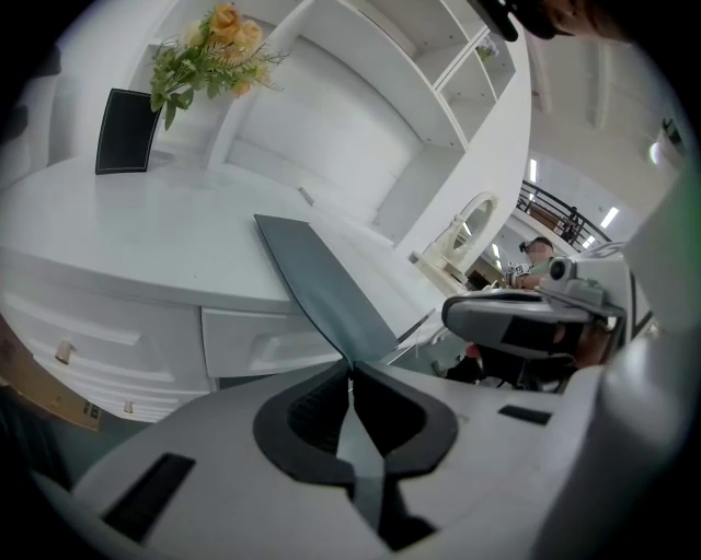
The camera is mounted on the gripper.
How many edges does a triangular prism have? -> Nine
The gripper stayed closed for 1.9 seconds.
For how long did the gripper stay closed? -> 1.9 seconds
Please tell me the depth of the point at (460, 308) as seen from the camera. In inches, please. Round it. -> 4 inches.
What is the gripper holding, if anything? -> It is holding a flat, grey sheet-like object between its black jaws.
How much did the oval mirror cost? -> Can't tell from the photo.
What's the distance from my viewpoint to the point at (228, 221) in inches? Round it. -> 6 inches.
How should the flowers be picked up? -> Gently, by the stems.
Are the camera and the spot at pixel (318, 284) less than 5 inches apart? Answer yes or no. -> No.
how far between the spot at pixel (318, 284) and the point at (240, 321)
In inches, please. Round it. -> 3 inches.
